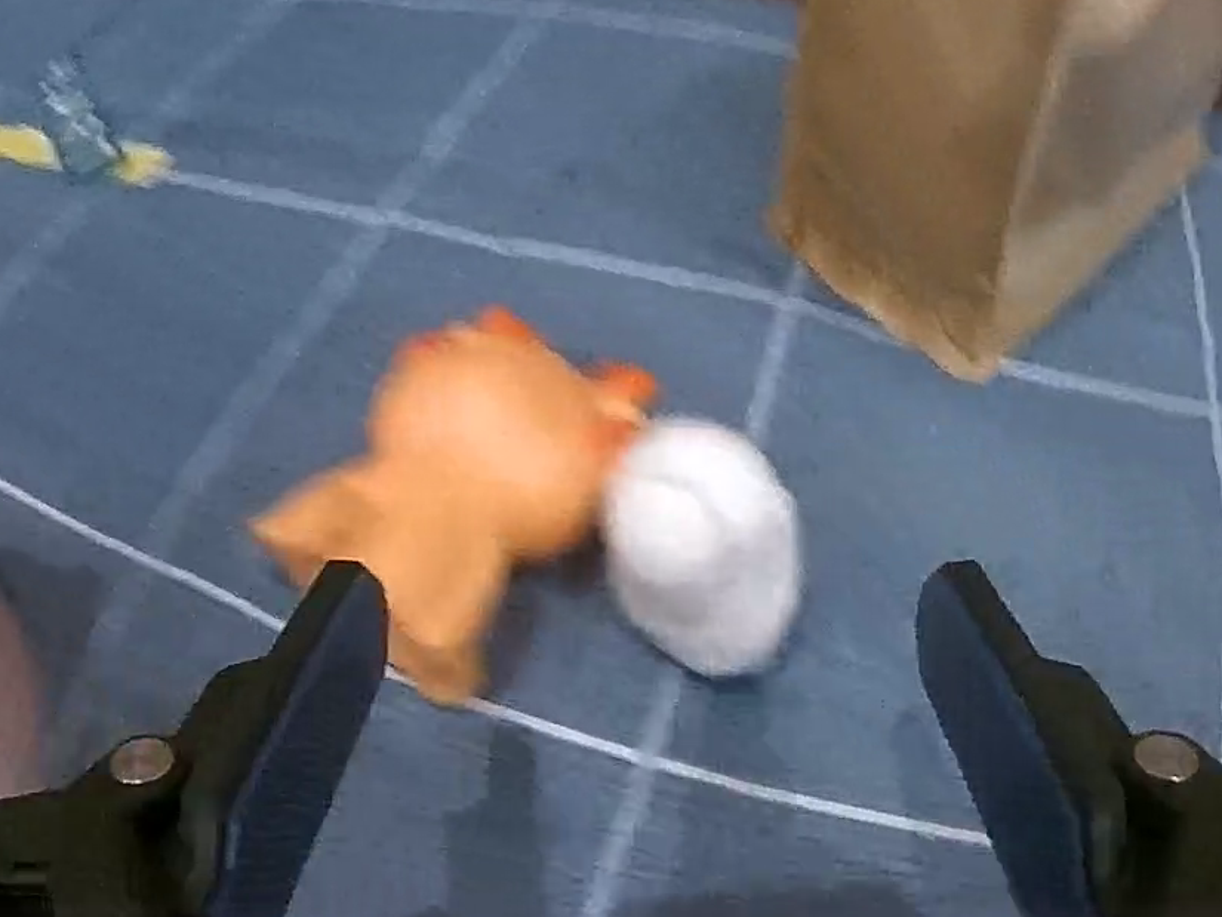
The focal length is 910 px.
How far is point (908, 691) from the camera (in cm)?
17.6
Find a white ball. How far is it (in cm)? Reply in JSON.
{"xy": [699, 516], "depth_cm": 15.9}
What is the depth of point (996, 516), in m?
0.203
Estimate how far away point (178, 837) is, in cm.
6.3
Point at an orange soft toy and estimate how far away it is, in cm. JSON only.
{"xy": [493, 449], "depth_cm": 17.2}
